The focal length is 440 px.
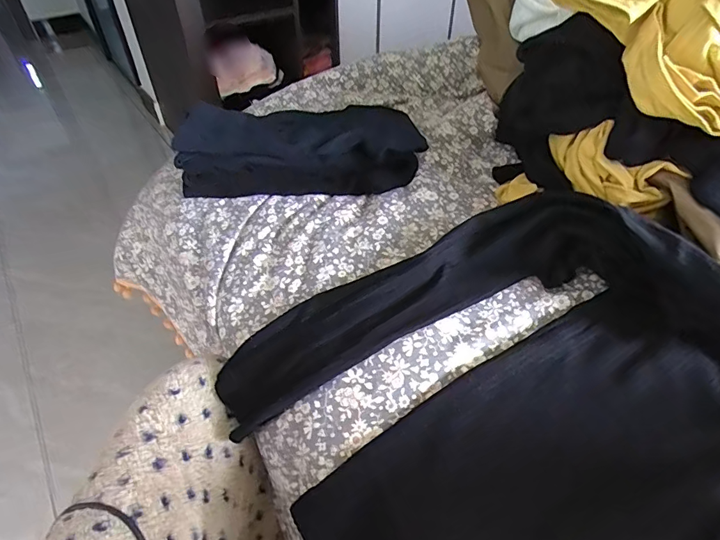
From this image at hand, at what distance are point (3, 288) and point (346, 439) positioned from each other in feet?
4.400

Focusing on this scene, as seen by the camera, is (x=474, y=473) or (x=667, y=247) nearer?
(x=474, y=473)

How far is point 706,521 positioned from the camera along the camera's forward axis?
0.919 ft

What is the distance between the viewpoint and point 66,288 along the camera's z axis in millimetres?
1201

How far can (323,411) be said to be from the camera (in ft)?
1.206

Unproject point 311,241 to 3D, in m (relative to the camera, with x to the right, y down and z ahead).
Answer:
(-0.053, -0.031, 0.484)

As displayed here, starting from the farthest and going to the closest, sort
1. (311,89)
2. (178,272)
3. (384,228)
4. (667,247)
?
(311,89), (178,272), (384,228), (667,247)

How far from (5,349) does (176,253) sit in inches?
34.33

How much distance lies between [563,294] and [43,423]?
1.014 m

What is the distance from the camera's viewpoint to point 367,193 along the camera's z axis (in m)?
0.540

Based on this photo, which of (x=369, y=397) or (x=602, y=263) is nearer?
(x=369, y=397)

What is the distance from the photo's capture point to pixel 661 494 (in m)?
0.293

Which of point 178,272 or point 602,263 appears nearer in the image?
point 602,263

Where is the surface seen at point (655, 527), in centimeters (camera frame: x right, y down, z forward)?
(18.7, 16.3, 28.0)

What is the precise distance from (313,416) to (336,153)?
1.010 feet

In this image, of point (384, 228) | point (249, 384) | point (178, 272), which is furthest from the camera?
point (178, 272)

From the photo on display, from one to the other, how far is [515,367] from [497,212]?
0.506ft

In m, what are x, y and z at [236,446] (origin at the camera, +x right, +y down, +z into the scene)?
(-0.115, 0.164, 0.414)

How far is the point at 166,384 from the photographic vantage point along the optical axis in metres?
0.422

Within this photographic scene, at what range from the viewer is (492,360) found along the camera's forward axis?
364mm

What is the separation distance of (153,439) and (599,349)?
391 millimetres

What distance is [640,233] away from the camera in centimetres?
35.9

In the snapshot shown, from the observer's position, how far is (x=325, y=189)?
549mm
